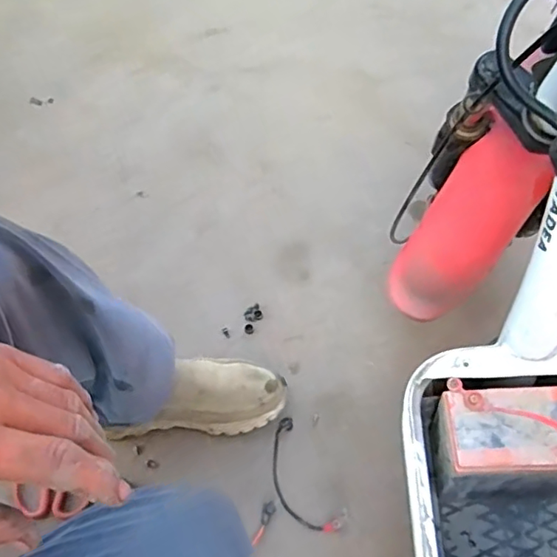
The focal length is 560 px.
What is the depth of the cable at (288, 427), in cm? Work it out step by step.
Edge pixels: (279, 420), (335, 532)
Physical span ≈ 16.6 cm
Span in pixels = √((335 - 279)² + (532 - 420)²) = 125 px
Depth = focal length · physical span / span in pixels = 560 · 16.6 / 125 = 74.4 cm
